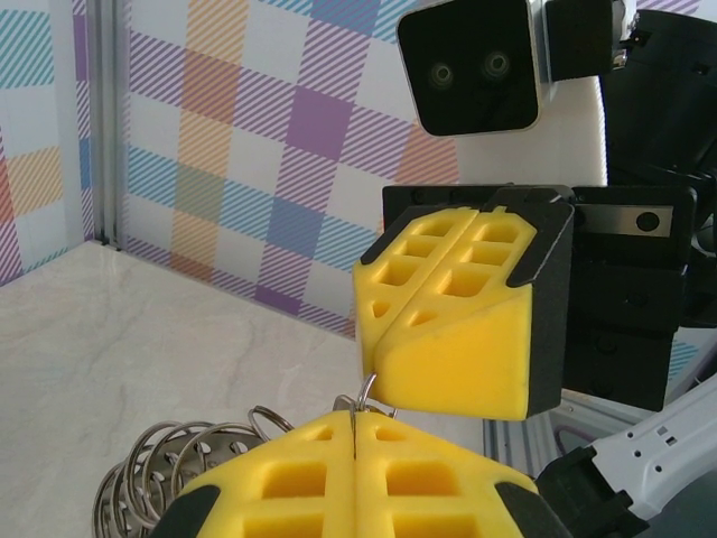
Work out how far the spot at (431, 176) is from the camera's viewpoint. approximately 64.8 centimeters
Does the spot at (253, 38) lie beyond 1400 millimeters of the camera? nope
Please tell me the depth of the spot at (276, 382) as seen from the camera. approximately 60.0 centimeters
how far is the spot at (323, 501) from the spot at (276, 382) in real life approximately 56.2 centimeters
